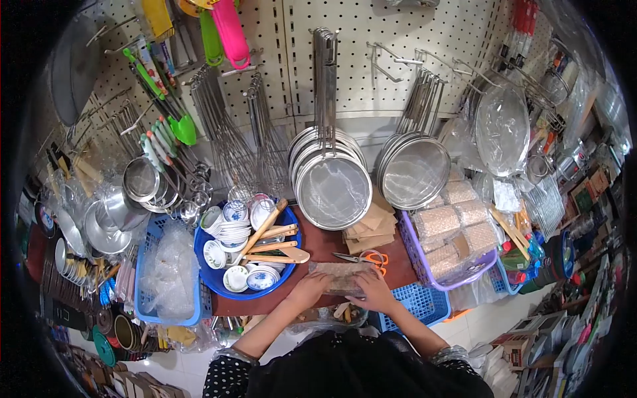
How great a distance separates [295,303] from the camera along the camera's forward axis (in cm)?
43.0

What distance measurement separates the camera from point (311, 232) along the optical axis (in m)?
0.723

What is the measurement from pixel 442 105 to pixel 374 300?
0.579 metres

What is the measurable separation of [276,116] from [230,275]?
0.485m

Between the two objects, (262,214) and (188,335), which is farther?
(188,335)

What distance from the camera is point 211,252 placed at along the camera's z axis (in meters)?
0.554

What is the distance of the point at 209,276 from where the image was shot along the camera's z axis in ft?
1.727

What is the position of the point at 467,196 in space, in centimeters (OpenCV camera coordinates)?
(50.0, -1.4, 59.9)

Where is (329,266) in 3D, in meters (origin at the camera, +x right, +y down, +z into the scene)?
(0.007, 0.192, 0.572)

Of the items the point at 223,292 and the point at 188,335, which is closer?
the point at 223,292

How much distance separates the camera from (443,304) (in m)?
0.899

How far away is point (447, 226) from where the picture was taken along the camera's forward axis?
21.07 inches

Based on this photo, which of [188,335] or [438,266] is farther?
[188,335]

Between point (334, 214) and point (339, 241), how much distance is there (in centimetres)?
30.5

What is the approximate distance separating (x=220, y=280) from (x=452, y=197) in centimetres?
78.9

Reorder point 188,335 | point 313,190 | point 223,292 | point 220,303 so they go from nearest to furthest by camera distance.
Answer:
point 313,190, point 223,292, point 220,303, point 188,335

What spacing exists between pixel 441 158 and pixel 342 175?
11.95 inches

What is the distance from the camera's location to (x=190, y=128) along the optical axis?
0.365 meters

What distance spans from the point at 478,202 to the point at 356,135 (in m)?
0.493

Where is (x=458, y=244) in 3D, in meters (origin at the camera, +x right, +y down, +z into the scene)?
(0.434, 0.147, 0.563)

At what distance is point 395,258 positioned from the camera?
67.9cm

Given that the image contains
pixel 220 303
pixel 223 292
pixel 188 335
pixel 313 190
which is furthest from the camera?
pixel 188 335

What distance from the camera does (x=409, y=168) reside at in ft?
1.714
